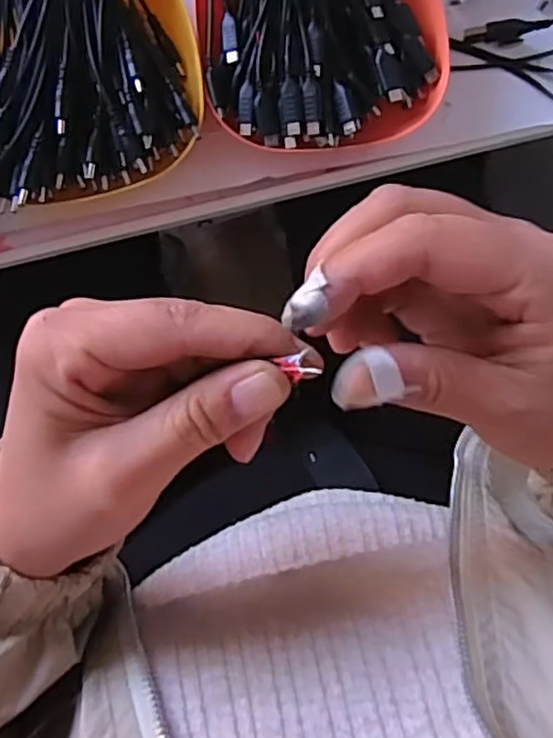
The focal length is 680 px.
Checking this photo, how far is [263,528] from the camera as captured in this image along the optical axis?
1.173 ft

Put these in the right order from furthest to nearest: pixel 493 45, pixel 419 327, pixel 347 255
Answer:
1. pixel 493 45
2. pixel 419 327
3. pixel 347 255

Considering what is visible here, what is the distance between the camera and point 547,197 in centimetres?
74.1

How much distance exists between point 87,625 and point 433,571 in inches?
5.41

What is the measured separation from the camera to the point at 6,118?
33.1 centimetres

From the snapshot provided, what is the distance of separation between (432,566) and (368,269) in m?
0.143

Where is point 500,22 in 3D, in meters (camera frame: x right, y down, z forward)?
(0.130, -0.201, 0.374)

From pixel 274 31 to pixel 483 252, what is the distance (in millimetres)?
223

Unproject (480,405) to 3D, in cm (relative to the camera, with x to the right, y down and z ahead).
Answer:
(6.1, 0.9, 21.3)

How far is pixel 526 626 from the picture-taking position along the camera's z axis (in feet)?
0.816

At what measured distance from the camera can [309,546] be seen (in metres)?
0.341

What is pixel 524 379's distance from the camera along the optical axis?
0.704 feet

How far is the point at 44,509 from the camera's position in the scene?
0.706ft

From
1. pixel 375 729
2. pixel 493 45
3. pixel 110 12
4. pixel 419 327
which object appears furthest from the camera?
pixel 493 45

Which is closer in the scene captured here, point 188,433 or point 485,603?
point 188,433

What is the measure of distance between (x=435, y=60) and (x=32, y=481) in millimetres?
303

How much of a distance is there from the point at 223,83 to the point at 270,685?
28.4cm

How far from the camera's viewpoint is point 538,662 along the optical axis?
0.239 m

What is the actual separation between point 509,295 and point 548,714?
0.124 metres

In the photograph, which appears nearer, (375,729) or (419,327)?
(375,729)

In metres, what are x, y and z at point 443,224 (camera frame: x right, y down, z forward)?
(0.047, -0.042, 0.192)

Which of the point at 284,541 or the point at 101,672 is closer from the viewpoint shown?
the point at 101,672

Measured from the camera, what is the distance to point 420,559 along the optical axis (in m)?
0.292
